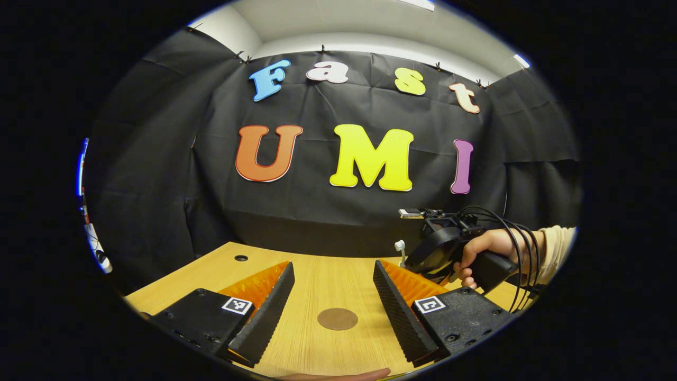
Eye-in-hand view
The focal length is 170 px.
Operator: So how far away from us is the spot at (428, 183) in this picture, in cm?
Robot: ~65.6 cm
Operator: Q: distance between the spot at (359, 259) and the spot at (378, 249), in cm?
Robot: ~9.5 cm
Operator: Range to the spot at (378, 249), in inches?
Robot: ~25.7 in
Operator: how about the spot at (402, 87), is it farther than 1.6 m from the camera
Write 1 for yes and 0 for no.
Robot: 0
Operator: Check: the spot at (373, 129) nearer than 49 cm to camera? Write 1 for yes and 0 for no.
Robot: 0
